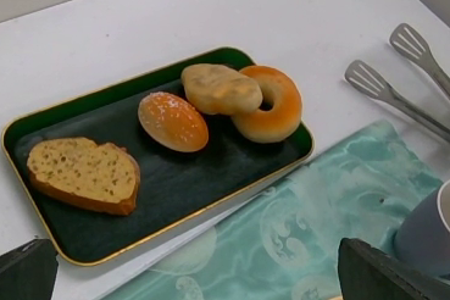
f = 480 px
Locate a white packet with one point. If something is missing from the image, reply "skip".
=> skip
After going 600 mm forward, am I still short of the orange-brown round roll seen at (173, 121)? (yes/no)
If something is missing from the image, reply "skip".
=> no
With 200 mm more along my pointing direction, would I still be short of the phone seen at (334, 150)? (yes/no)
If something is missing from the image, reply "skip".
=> skip
